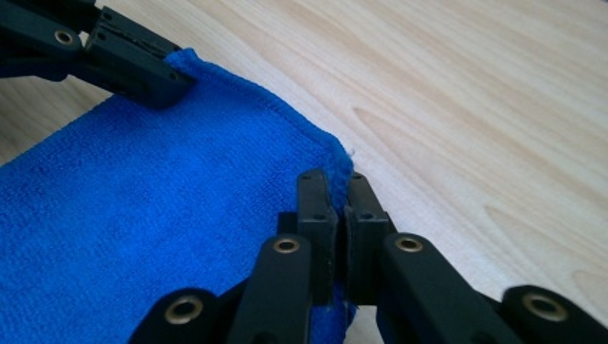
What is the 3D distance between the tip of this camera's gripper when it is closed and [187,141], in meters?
0.064

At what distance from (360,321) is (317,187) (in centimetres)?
4.7

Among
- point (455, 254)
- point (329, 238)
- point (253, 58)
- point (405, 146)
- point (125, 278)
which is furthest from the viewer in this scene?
point (253, 58)

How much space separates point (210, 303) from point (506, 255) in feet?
0.404

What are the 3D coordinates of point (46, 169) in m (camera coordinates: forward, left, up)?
(0.115, 0.096, 0.001)

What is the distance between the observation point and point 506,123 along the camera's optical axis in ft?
0.516

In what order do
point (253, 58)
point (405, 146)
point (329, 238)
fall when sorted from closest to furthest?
1. point (329, 238)
2. point (405, 146)
3. point (253, 58)

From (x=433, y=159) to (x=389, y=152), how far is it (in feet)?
0.069

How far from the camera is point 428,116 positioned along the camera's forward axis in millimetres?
158

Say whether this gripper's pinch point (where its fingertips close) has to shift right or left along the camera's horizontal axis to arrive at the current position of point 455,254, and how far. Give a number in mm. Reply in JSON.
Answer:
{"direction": "right", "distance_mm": 53}

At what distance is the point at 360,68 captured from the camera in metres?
0.173

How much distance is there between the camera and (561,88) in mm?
169

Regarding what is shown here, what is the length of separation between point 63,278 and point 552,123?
21.8cm

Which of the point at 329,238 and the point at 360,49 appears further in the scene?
the point at 360,49

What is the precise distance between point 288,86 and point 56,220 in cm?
11.5

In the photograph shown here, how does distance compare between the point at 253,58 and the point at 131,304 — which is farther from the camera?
the point at 253,58

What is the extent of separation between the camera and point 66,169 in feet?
0.385

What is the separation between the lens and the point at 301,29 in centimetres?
18.6

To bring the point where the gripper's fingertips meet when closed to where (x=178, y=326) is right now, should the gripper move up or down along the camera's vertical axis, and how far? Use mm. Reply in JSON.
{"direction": "down", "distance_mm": 19}

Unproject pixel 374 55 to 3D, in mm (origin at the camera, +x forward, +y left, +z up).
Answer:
(178, -41, 67)

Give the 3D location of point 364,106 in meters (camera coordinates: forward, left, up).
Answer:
(0.161, -0.032, 0.034)

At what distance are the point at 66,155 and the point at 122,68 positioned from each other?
0.152 ft

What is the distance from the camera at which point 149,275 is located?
97mm

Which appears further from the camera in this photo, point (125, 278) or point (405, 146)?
point (405, 146)

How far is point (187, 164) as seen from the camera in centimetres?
12.4

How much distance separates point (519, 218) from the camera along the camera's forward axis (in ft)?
0.440

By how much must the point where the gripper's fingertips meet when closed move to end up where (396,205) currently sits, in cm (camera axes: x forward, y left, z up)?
(2.4, -3.2, -0.8)
